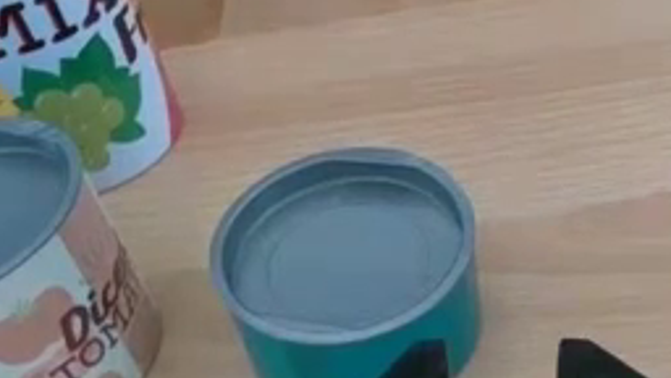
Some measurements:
I'd like the distance from the camera to the surface at (250, 156).
A. 41 cm
B. 29 cm
B
I'd like the distance from the camera to the surface at (98, 261).
A. 21 cm
B. 33 cm
A
I'd like the distance from the camera to the short teal can at (347, 282).
A. 20 cm
B. 5 cm
C. 39 cm
D. 11 cm
A
I'd like the distance from the camera to the surface at (383, 232).
A. 44 cm
B. 21 cm
C. 192 cm
D. 92 cm
B
I'd like the distance from the camera to the surface at (200, 177).
A. 29 cm
B. 44 cm
A
I'd like the distance from the camera to the surface at (627, 345).
A. 21 cm
B. 11 cm
A
